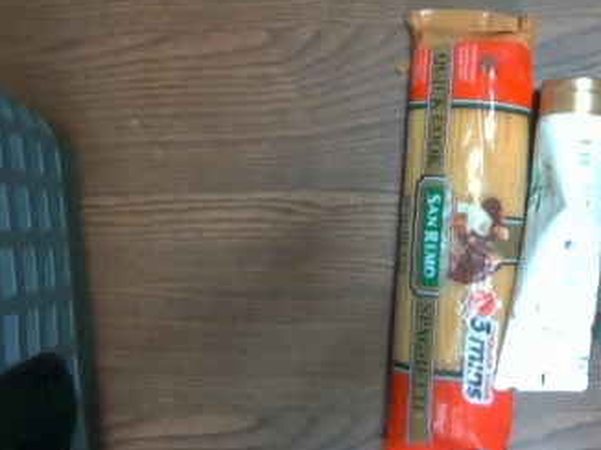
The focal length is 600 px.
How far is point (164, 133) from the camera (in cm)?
45.5
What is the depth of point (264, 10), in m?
0.458
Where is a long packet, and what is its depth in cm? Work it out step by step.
Position in the image: (463, 201)
Edge pixels: (401, 238), (519, 245)
Span in the image = sqrt((519 - 401)^2 + (245 - 238)^2) = 118 px
Real span ≈ 7.9 cm
Distance from the camera = focal length * real span / span in the image = 600 * 7.9 / 118 = 40.2 cm
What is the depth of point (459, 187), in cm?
40.3
